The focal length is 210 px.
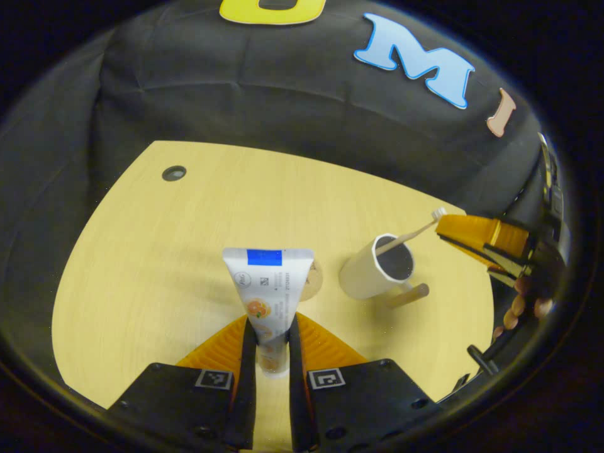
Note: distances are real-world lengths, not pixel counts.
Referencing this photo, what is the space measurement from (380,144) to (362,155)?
0.075 metres

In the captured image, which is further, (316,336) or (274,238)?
(274,238)

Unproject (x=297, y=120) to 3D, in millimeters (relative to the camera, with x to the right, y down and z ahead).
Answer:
(1, -343, 504)

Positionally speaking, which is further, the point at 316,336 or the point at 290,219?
the point at 290,219

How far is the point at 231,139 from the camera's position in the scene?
542mm

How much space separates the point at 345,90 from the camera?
1.395ft

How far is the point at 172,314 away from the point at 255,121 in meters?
0.569

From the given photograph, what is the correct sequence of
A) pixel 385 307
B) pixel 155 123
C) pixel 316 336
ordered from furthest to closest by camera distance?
pixel 155 123, pixel 385 307, pixel 316 336

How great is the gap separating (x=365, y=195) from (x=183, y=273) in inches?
16.82

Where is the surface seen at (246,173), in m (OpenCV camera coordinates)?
(-0.115, -0.128, 0.401)

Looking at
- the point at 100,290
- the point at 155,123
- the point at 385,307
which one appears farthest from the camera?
the point at 155,123

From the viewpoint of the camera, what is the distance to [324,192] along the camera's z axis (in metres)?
0.437

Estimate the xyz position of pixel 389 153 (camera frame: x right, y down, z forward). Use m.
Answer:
(0.295, -0.266, 0.581)

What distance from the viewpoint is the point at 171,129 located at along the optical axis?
0.478 m

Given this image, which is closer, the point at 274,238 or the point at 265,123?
the point at 274,238

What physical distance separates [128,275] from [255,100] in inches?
21.87

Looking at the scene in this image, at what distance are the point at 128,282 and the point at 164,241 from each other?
0.096m

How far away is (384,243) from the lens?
0.278 metres

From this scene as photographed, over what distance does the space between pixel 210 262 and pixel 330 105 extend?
1.751ft

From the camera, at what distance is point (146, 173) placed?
0.321 meters

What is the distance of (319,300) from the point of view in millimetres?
289

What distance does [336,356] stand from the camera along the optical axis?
8.1cm

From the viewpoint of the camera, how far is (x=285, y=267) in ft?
0.272
